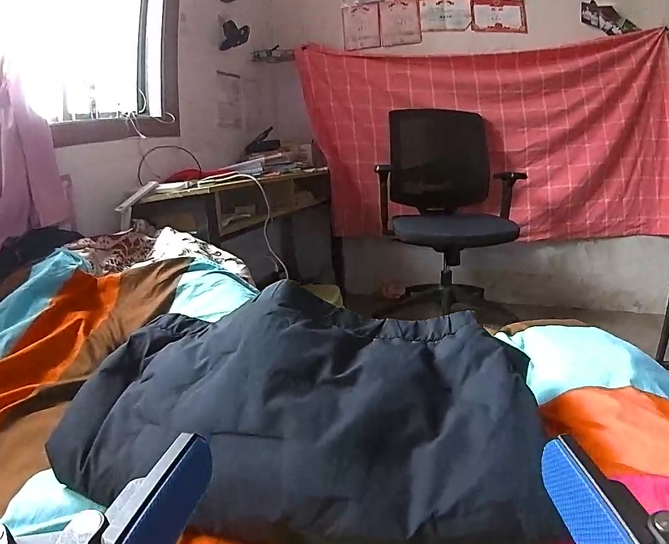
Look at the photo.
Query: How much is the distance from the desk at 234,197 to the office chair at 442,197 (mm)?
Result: ~944 millimetres
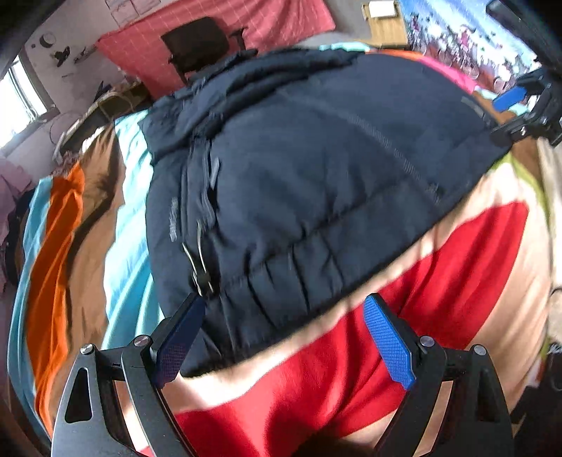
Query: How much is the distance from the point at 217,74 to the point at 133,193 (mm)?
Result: ~271 millimetres
